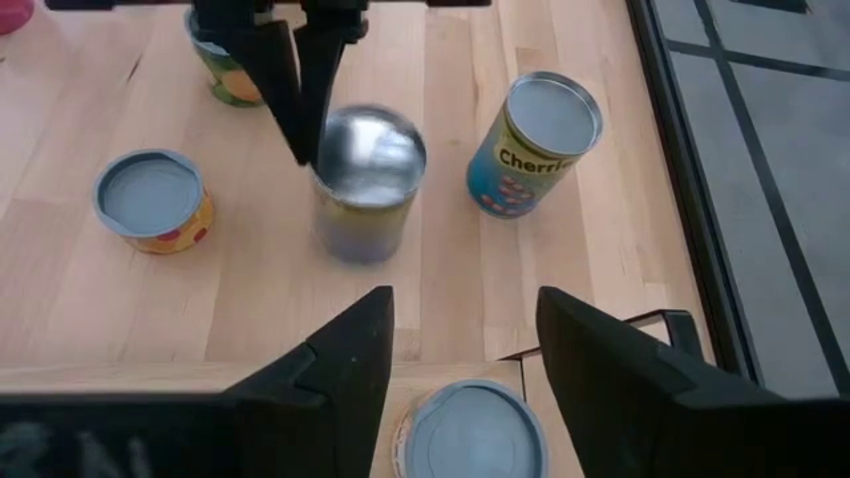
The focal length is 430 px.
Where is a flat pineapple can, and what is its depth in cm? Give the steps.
Pixel: (152, 199)
Opposite edges: (154, 150), (154, 252)
Span in pixels = 252 - 150 = 102 px
Actual span ≈ 6.9 cm
Distance from the camera = focal length · actual span / span in pixels = 430 · 6.9 / 102 = 29.1 cm
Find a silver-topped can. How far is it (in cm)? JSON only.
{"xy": [369, 179], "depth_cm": 23.2}
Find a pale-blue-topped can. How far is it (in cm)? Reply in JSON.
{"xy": [473, 428], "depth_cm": 19.3}
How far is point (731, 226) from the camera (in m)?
1.490
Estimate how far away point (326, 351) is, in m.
0.070
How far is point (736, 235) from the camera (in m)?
1.478
